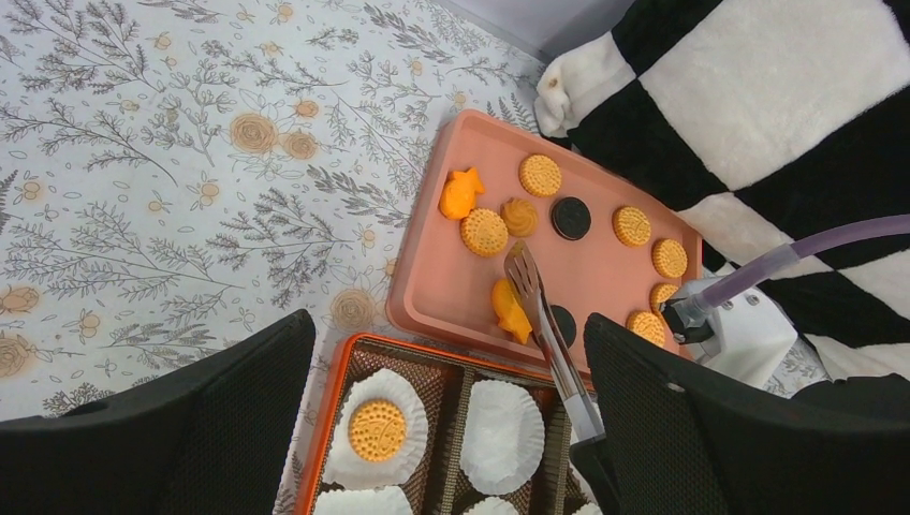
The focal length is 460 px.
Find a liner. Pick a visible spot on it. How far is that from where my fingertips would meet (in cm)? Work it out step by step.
Where the fingertips would meet: pixel (449, 320), depth ≈ 14.9 cm
Liner: pixel (355, 472), depth ≈ 36.8 cm
Forward = object depth − fingertip depth = 36.8 − 14.9 = 21.9 cm
Right of the fingertips ≈ -7.9 cm
Down from the fingertips ≈ 15.0 cm
Total distance = √(forward² + right² + down²) = √(21.9² + (-7.9)² + 15.0²) = 27.7 cm
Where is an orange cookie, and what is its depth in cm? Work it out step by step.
Location: (377, 428)
Edge pixels: (377, 400), (377, 461)
Size in pixels = 461 − 400 = 61 px
Physical size ≈ 4.8 cm
Distance = focal length × physical size ÷ size in pixels = 460 × 4.8 ÷ 61 = 36.2 cm
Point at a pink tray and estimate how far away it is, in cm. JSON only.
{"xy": [598, 274], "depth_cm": 50.4}
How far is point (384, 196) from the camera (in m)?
0.45
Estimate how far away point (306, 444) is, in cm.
37.0
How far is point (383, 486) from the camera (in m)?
0.37
